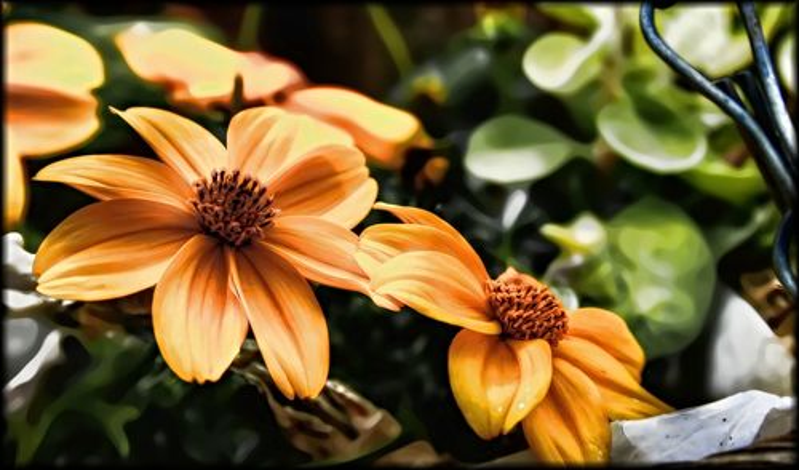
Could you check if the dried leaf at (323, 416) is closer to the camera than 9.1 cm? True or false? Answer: false
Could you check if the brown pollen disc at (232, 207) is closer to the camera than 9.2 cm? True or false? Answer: false
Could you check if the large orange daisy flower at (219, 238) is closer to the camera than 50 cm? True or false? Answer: true
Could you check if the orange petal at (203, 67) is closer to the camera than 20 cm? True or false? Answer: false
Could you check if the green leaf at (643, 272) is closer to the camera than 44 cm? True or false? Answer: true
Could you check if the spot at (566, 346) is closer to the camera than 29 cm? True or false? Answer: true
